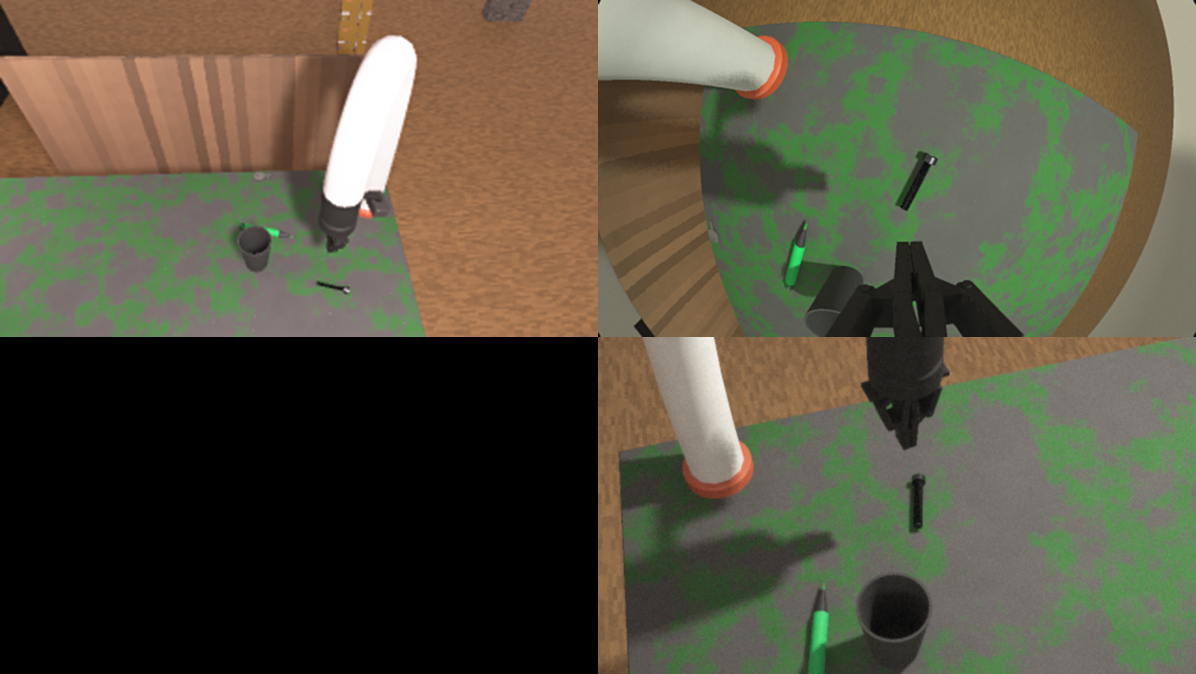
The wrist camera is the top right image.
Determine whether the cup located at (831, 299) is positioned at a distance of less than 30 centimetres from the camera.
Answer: yes
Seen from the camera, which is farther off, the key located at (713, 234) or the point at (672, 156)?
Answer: point at (672, 156)
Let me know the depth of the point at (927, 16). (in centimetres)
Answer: 101.4
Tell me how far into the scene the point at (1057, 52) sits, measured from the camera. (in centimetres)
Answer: 105.1
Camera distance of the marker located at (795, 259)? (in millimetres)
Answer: 274
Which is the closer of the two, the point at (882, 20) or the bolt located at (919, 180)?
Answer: bolt located at (919, 180)
